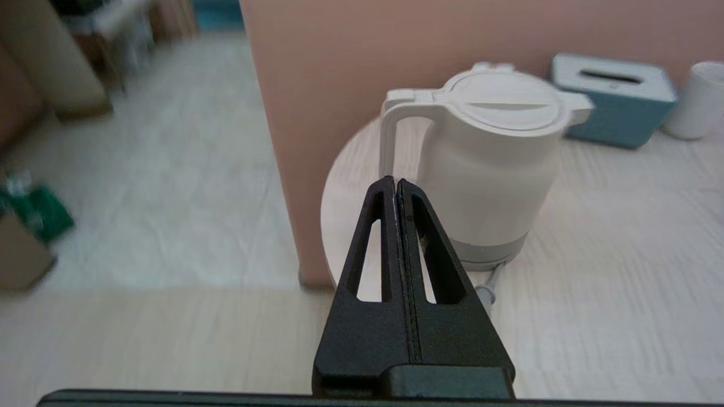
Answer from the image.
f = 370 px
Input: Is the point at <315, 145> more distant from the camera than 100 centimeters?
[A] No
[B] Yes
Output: A
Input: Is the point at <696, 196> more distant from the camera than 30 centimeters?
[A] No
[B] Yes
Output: B
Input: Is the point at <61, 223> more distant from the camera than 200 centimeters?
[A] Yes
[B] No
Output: B
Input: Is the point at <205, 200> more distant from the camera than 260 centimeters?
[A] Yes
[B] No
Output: B
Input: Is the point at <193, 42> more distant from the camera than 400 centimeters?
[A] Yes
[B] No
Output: B
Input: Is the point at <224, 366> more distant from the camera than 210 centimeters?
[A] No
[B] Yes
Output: A
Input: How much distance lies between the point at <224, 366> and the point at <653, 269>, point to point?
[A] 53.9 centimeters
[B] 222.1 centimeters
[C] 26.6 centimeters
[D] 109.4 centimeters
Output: D
